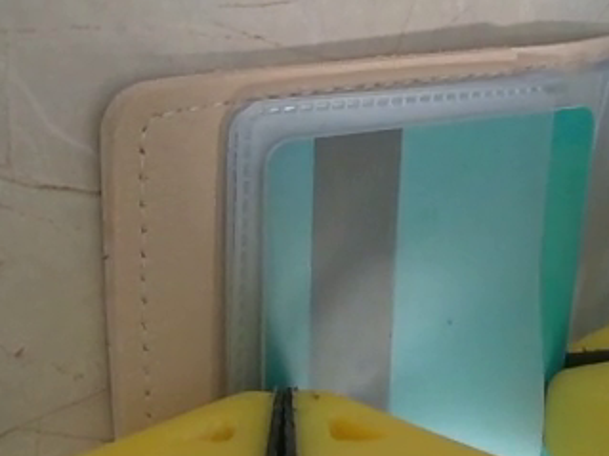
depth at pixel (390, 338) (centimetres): 10.2
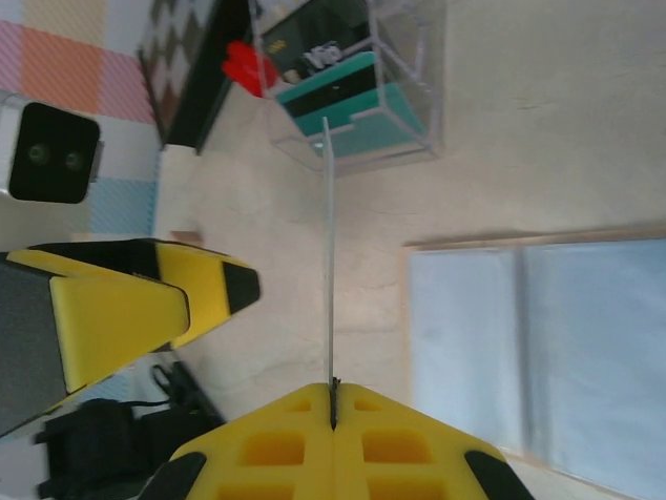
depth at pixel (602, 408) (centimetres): 16.0
